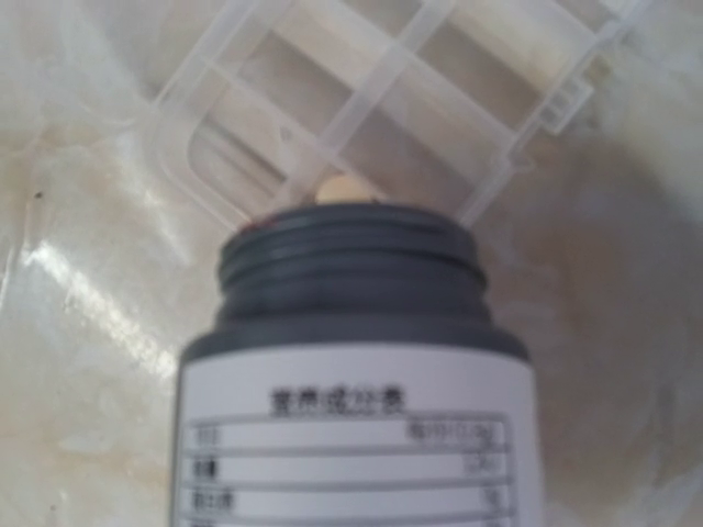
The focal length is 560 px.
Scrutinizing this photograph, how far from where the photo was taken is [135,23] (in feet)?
0.428

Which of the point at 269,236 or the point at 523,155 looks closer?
the point at 269,236

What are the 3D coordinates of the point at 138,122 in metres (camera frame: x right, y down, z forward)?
(-0.052, -0.035, 0.133)

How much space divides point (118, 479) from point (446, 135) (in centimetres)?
12.7

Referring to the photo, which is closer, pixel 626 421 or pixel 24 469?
pixel 626 421

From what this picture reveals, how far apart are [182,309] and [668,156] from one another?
121 millimetres

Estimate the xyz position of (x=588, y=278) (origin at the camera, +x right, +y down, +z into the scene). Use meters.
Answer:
(0.055, 0.003, 0.120)

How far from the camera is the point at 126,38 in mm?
131

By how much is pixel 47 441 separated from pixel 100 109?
0.097m

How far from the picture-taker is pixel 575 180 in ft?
0.389

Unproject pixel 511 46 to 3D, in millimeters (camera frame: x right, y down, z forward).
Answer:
(37, -48, 117)

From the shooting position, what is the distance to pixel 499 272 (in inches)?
4.86

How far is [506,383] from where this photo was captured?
0.210 ft

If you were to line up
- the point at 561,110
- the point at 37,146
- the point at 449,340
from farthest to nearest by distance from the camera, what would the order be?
the point at 37,146
the point at 561,110
the point at 449,340

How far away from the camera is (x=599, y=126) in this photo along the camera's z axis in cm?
11.6

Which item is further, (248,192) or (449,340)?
(248,192)

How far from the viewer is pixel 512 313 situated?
0.407 ft

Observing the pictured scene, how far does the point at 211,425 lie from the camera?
60 mm

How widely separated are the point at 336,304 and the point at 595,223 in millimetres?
79

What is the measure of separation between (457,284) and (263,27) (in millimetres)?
86

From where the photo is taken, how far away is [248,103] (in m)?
0.128

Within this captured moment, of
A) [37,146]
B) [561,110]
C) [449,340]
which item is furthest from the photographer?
[37,146]
